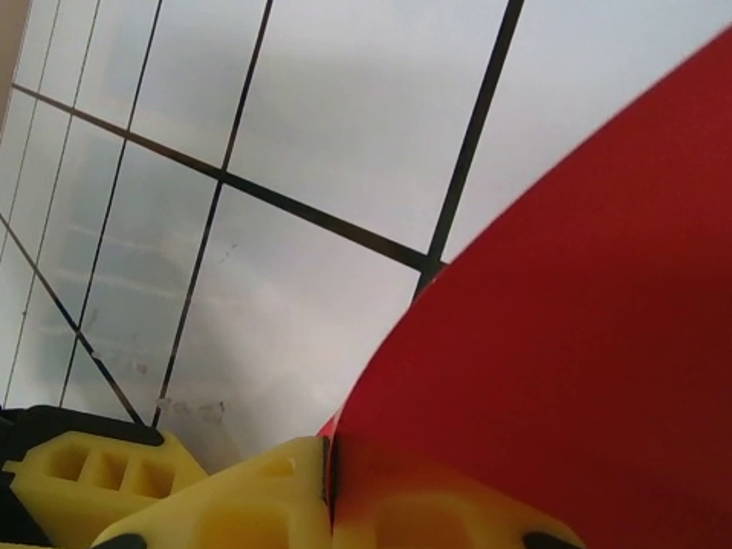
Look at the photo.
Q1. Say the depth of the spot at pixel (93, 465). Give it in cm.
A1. 15.3 centimeters or so.

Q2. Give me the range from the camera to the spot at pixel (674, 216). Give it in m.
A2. Its depth is about 0.069 meters.

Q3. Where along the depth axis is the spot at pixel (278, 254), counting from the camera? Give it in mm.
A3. Roughly 173 millimeters.

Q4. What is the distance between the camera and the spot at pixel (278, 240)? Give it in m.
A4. Approximately 0.174 meters.

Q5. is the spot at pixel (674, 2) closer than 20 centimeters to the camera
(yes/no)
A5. Yes

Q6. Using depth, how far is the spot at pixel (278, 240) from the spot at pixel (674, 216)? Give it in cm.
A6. I get 12.0 centimeters.

